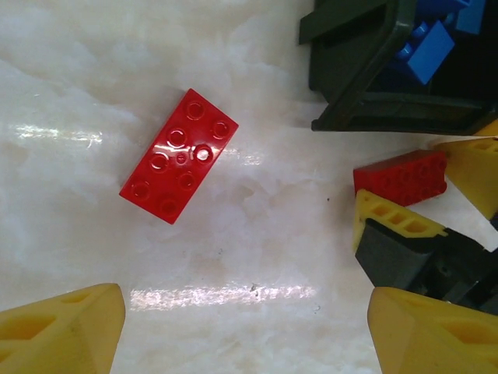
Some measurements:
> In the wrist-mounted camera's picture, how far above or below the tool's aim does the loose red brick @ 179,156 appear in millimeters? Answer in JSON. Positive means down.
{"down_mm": -20}
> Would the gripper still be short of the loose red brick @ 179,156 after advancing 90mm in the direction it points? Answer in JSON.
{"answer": false}
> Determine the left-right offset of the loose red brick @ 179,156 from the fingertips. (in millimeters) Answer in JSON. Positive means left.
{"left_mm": 34}
